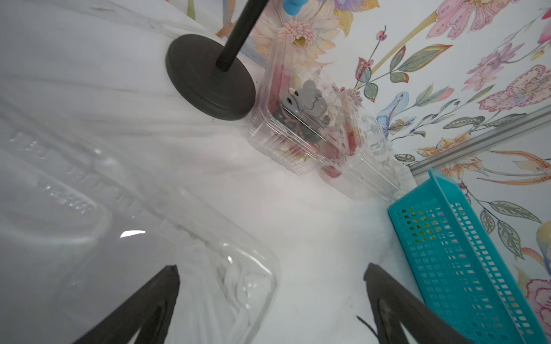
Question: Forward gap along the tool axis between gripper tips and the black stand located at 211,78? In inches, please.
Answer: 6.9 inches.

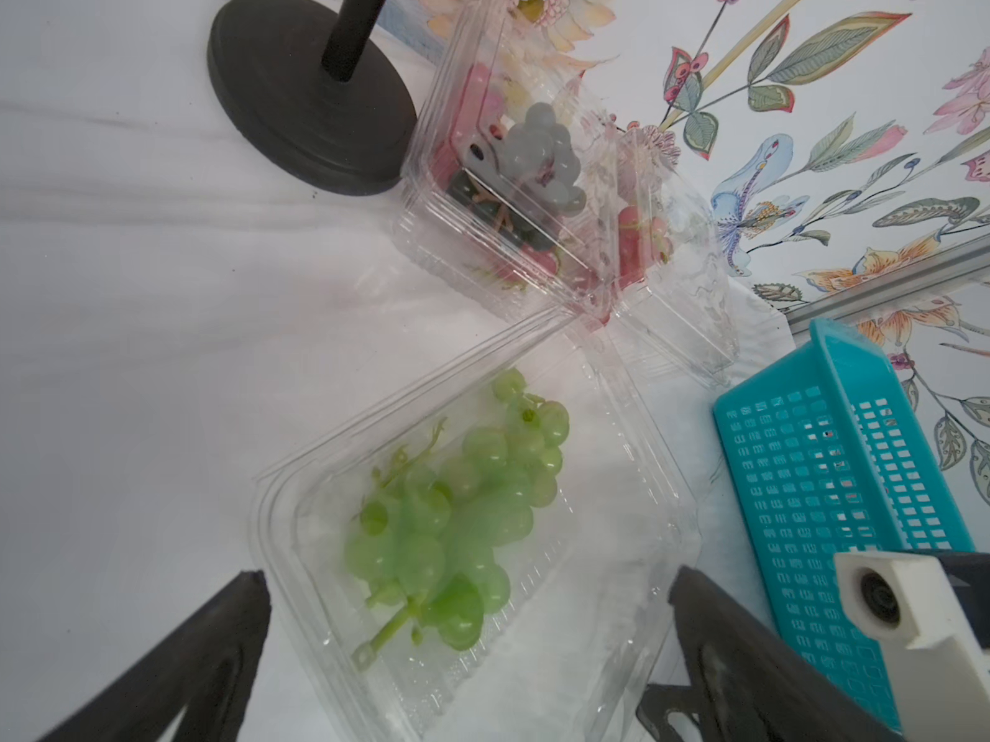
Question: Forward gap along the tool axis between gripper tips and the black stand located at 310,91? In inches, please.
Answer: 7.2 inches.

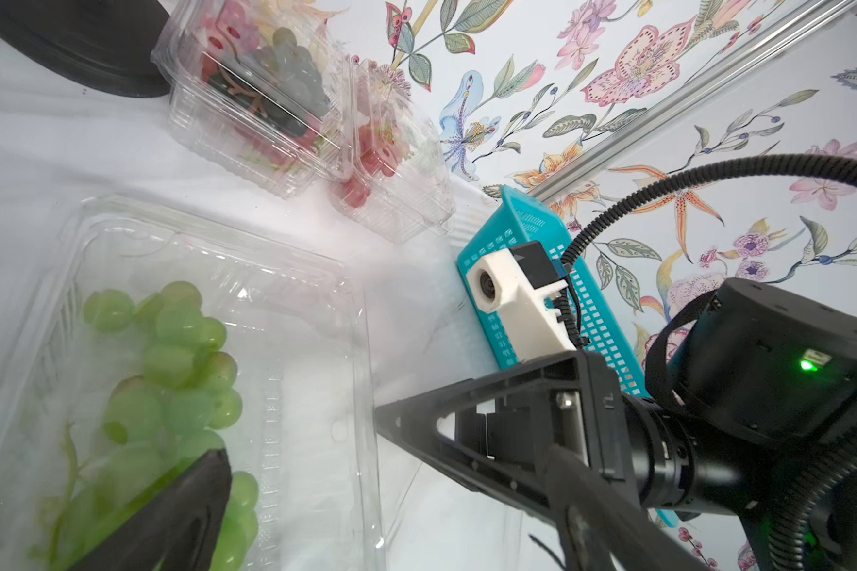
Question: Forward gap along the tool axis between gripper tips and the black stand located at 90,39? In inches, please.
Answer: 6.8 inches.

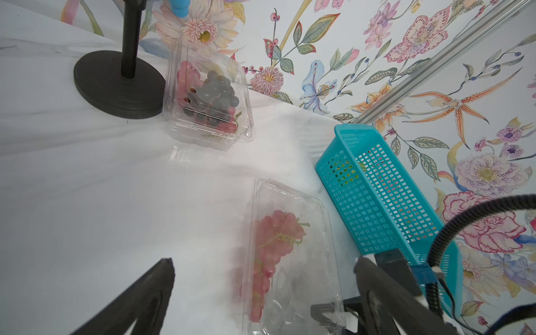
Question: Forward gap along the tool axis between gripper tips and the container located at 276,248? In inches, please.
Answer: 4.8 inches.

